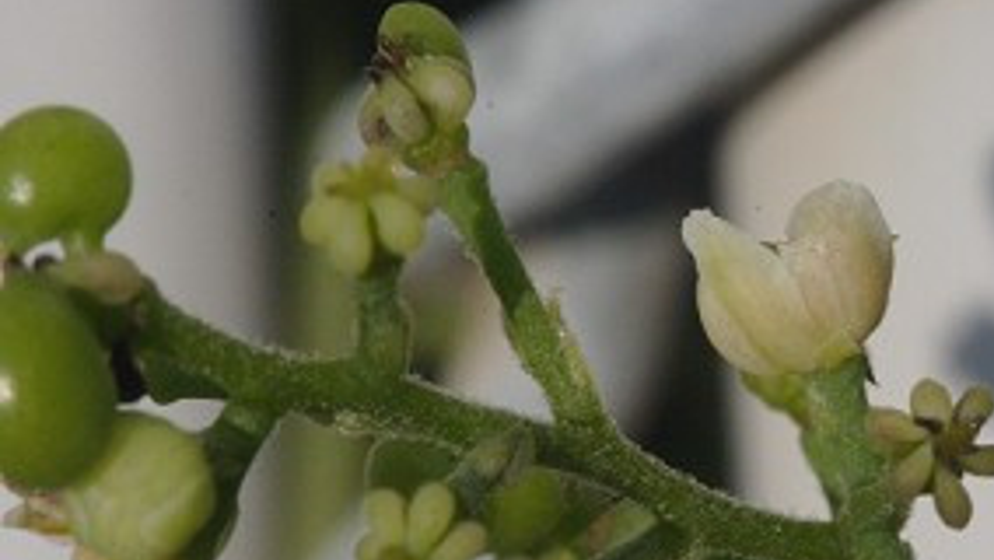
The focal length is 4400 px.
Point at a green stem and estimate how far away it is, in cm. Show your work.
Position in the image: (460, 428)
Endpoints: (138, 337), (838, 547)
Size in the image = √((838 - 138)² + (547 - 337)²) = 731 px
Real size ≈ 1.8 cm
Depth = focal length · real size / size in the image = 4400 · 1.8 / 731 = 10.8 cm
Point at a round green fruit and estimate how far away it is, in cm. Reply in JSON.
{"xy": [141, 495], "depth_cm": 10.4}
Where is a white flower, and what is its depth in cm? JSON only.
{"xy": [796, 281], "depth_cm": 11.6}
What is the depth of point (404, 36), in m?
0.114
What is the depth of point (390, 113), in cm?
11.2
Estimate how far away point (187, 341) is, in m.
0.106
